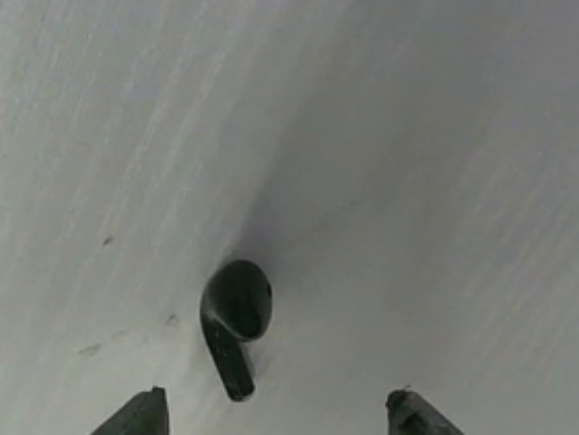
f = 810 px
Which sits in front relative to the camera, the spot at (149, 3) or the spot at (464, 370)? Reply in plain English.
Of the two, the spot at (149, 3) and the spot at (464, 370), the one nearest the camera is the spot at (149, 3).
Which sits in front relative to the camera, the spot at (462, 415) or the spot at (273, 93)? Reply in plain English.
Of the two, the spot at (462, 415) and the spot at (273, 93), the one nearest the camera is the spot at (273, 93).
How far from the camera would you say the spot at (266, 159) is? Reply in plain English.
Measured from the camera, the spot at (266, 159) is 15.2 cm away.
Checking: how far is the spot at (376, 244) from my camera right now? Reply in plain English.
From the lens, the spot at (376, 244) is about 16.0 cm away.
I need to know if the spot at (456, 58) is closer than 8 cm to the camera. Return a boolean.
false
